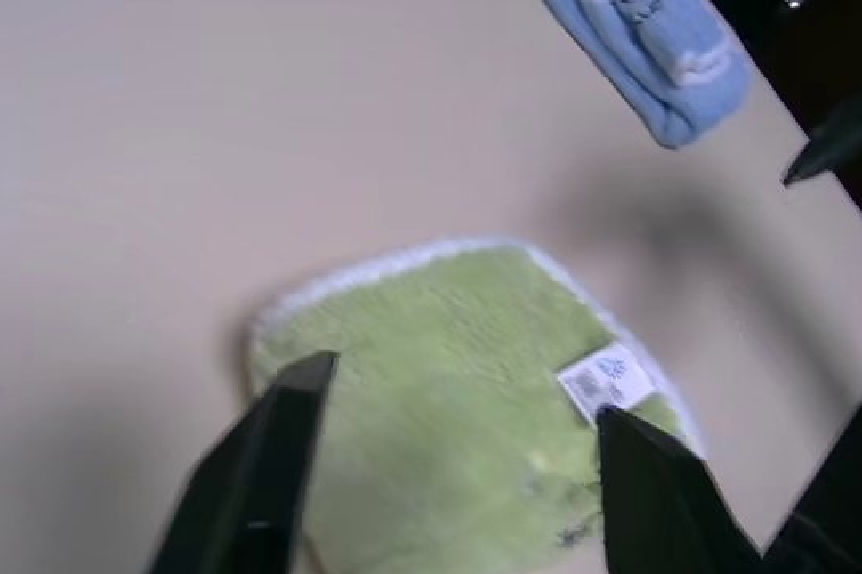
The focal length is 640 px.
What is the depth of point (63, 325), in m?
0.203
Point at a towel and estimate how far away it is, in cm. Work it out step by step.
Position in the image: (462, 422)
Opposite edges: (360, 263), (548, 564)
Span in pixels = sqrt((548 - 360)^2 + (564 - 263)^2) = 355 px
Real span: about 14.0 cm
Depth = focal length * real span / span in pixels = 640 * 14.0 / 355 = 25.2 cm
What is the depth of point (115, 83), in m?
0.248
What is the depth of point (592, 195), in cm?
37.7
